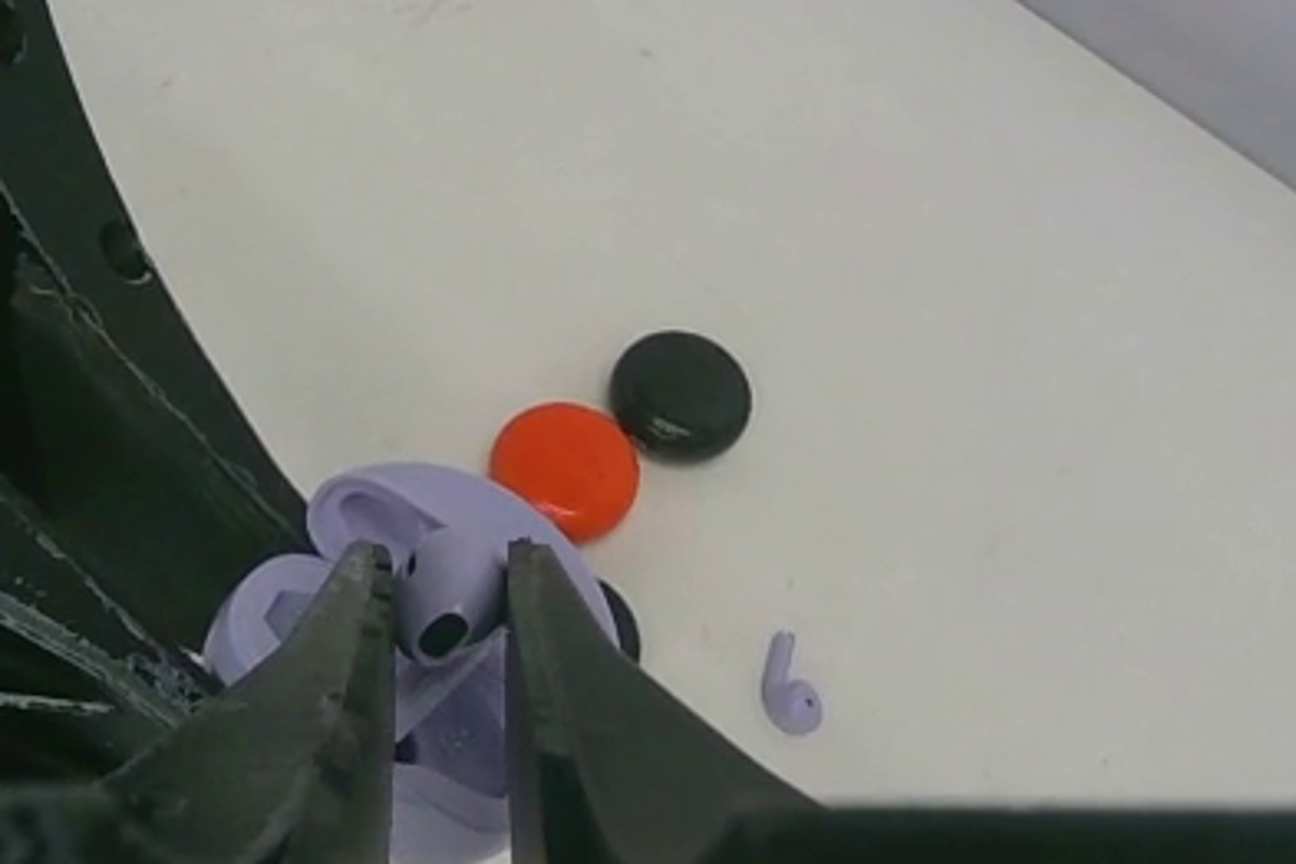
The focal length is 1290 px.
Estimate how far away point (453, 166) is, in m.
0.501
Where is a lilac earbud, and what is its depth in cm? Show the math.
Pixel: (450, 578)
Endpoints: (450, 525), (450, 654)
Size in the image = 654 − 525 = 129 px
Real size ≈ 1.5 cm
Distance from the camera = focal length × real size / size in the image = 1290 × 1.5 / 129 = 15.0 cm
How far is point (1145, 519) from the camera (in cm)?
45.6
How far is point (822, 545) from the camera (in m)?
0.432
